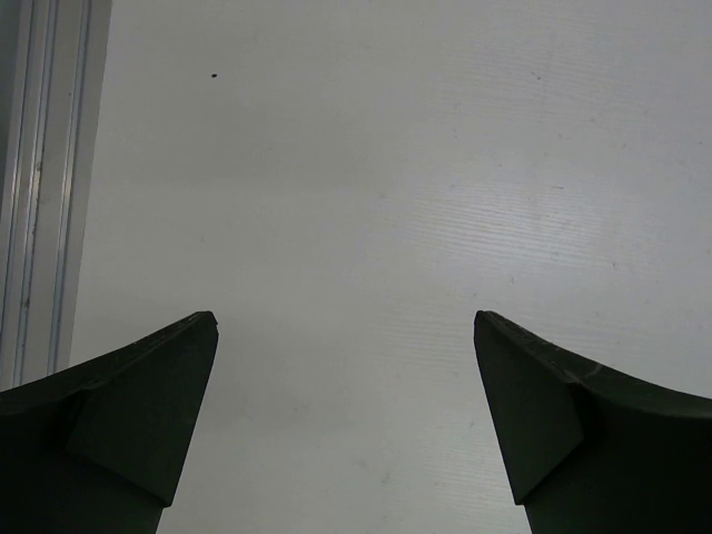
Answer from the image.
Q: Depth comparison between the surface at column 610, row 334 and the surface at column 541, row 426: which is farther?
A: the surface at column 610, row 334
Q: I need to know: is the surface at column 52, row 486 over 20 centimetres from the camera? Yes or no?
A: no
Q: I'd like to know which is nearer the camera: the surface at column 615, row 493 or the surface at column 188, row 174.
A: the surface at column 615, row 493
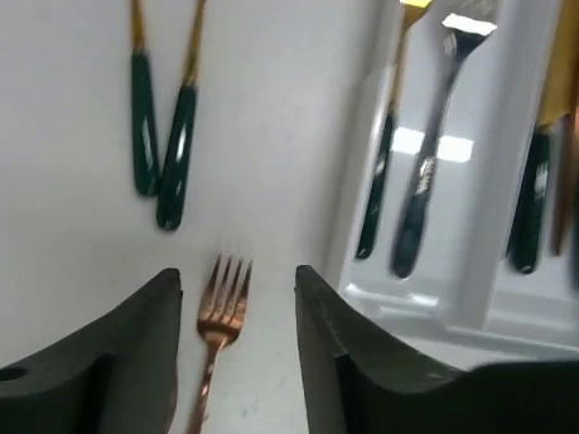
Q: I need to know: is the surface at column 498, row 242 over 60 centimetres from the camera? Yes or no?
A: no
